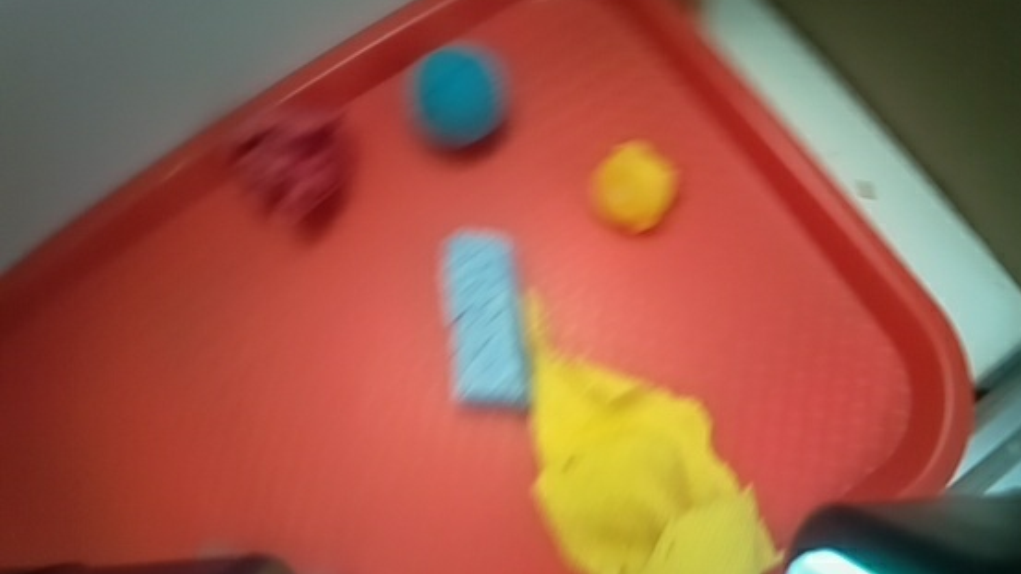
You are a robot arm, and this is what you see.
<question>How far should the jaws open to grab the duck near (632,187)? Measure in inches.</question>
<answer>About 1.3 in, judging by the image.</answer>
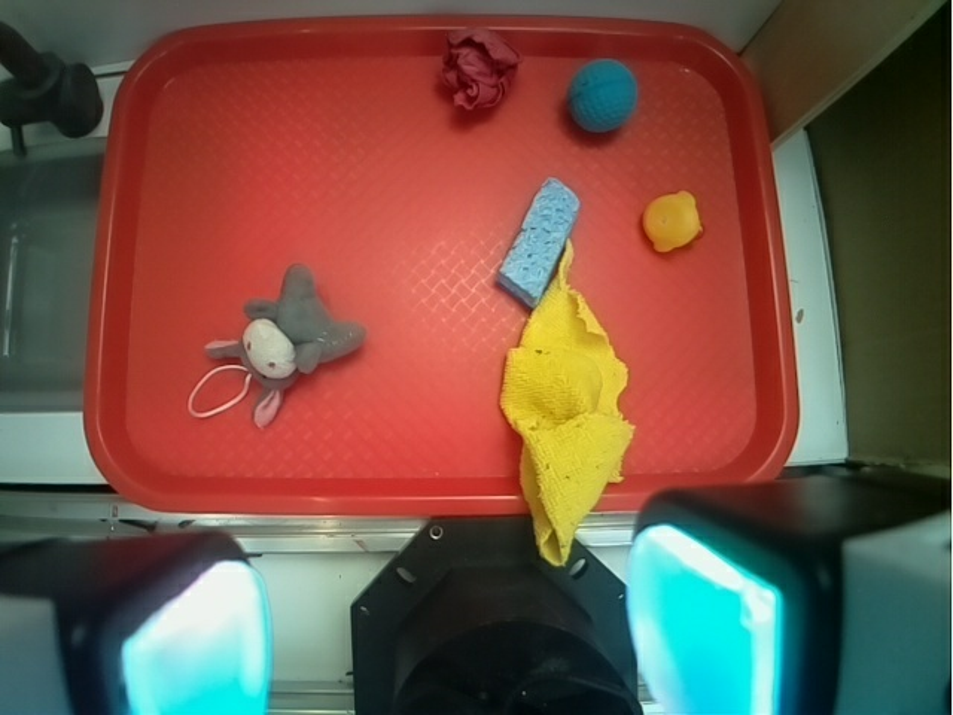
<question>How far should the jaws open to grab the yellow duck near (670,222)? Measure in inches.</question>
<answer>About 1.3 in, judging by the image.</answer>
